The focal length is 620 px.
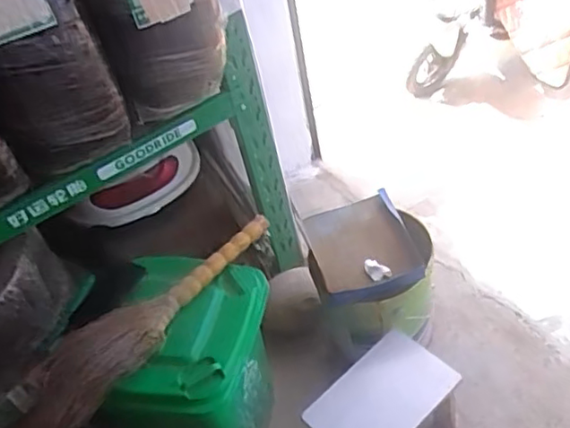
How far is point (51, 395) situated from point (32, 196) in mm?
388

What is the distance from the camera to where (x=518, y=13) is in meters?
2.53

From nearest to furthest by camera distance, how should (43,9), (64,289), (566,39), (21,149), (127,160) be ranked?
(43,9) < (21,149) < (127,160) < (64,289) < (566,39)

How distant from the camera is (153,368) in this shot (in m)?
1.11

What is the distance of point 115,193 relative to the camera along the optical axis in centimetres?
157.1

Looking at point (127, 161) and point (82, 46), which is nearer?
point (82, 46)

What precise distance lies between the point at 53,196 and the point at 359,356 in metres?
0.73

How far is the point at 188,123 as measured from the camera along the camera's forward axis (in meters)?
1.39

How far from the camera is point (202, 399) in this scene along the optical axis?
1.10 meters

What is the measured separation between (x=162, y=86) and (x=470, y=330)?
37.42 inches

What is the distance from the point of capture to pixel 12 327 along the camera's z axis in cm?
136.6

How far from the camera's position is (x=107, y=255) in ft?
5.20

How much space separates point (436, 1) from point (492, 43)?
329mm

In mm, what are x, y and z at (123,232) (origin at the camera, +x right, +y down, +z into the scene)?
(-399, 50, 1600)

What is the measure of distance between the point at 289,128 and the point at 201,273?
0.92 metres

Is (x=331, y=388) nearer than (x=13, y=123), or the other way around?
(x=13, y=123)

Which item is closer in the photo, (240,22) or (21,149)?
(21,149)

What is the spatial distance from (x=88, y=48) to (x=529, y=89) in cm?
214.4

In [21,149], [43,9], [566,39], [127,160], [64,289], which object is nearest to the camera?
[43,9]

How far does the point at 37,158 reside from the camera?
1203 mm

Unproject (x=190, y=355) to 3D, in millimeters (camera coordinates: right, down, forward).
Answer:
(-169, 259, 1136)

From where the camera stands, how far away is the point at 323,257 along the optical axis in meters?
1.38

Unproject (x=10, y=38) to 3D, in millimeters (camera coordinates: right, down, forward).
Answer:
(-427, -275, 1042)
